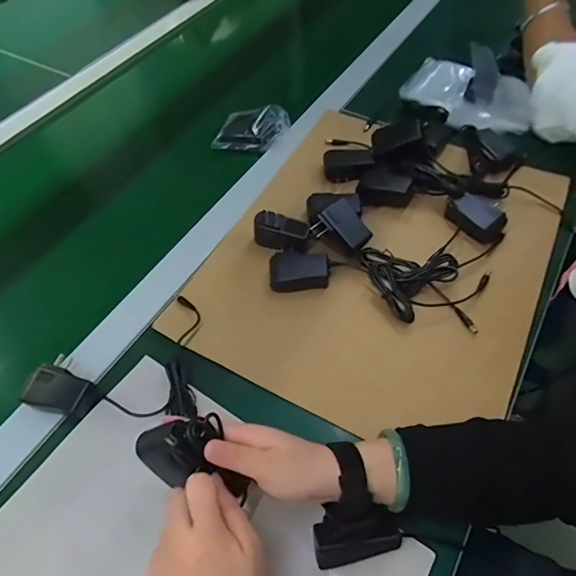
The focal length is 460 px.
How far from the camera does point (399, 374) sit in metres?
0.648

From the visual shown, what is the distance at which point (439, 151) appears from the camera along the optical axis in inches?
27.25

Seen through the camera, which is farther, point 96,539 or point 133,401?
point 133,401

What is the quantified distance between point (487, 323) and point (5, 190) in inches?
29.65

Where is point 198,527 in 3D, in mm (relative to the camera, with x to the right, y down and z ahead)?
(-66, 175, 334)

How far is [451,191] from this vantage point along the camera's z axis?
0.616 metres

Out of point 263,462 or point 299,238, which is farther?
point 299,238

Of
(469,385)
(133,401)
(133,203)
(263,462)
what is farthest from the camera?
(133,203)

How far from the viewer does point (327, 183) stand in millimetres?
670

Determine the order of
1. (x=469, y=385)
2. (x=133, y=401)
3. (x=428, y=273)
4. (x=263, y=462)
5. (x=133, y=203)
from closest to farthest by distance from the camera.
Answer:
1. (x=263, y=462)
2. (x=133, y=401)
3. (x=428, y=273)
4. (x=469, y=385)
5. (x=133, y=203)

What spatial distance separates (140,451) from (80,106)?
55.8cm

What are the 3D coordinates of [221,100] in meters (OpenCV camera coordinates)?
(-0.200, -0.568, 1.377)

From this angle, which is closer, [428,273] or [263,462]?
[263,462]

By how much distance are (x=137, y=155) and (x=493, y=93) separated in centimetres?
59.5

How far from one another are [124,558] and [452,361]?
43.8 cm

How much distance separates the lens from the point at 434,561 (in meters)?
0.401

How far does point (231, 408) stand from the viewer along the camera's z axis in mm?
491

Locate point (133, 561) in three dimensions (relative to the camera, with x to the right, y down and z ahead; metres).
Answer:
(-0.140, 0.248, 0.412)

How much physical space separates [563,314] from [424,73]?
1.806 feet

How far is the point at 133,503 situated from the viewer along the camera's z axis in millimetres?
437

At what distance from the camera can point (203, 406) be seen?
0.492 m

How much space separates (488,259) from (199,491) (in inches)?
18.00

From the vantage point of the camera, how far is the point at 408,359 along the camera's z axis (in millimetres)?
628
